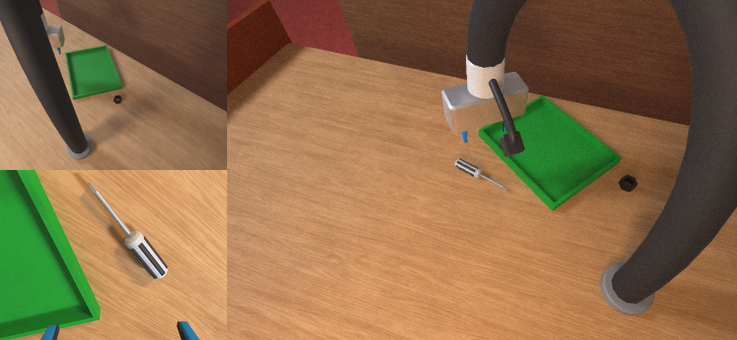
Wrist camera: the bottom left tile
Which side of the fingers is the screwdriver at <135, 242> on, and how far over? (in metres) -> right: 0.021 metres
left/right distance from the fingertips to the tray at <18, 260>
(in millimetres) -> left: 121 millimetres
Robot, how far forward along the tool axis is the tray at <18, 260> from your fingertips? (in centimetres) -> 11.4 centimetres
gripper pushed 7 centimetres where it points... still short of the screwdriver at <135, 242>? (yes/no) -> yes
